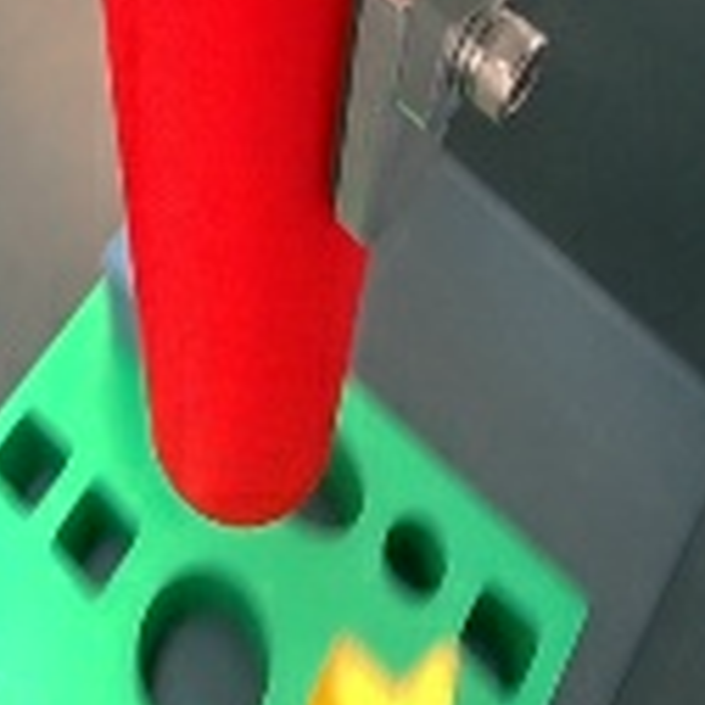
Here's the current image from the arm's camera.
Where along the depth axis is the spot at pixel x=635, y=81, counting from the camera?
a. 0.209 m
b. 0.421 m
b
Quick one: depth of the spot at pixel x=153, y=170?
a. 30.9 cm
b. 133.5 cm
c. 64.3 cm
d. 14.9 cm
d
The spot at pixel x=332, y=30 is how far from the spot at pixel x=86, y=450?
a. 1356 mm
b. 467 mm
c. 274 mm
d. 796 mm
c
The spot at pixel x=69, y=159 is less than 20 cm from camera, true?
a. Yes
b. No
b
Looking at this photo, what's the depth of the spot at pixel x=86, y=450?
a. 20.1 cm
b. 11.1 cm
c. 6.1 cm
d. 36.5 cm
d
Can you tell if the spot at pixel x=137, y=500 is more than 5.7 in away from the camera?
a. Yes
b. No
a
